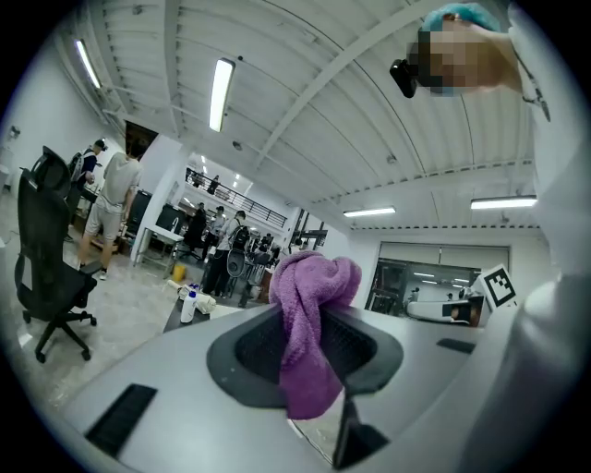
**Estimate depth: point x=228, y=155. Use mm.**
That's 2663 mm.

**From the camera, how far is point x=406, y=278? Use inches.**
Close to 124.5 in.

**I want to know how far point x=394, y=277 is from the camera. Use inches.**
134.5 in, roughly.

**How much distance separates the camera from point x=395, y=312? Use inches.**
The depth is 121.7 in.

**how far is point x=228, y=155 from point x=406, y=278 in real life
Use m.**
Just about 5.397 m.

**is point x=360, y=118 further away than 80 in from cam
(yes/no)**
No.

